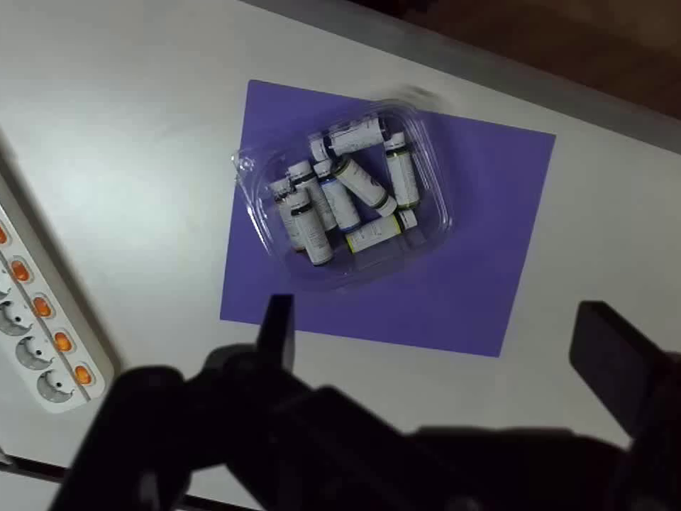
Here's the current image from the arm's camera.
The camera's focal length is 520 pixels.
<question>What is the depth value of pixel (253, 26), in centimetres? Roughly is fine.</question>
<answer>Pixel (253, 26) sits about 51 centimetres away.</answer>
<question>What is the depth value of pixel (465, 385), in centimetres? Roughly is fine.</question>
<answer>Pixel (465, 385) sits about 62 centimetres away.</answer>
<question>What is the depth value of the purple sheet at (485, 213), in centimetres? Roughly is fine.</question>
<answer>The purple sheet at (485, 213) sits about 57 centimetres away.</answer>
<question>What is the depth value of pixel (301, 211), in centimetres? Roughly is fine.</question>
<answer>Pixel (301, 211) sits about 52 centimetres away.</answer>
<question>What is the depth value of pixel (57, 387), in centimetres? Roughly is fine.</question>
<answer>Pixel (57, 387) sits about 57 centimetres away.</answer>
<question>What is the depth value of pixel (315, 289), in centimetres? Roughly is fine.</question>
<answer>Pixel (315, 289) sits about 58 centimetres away.</answer>
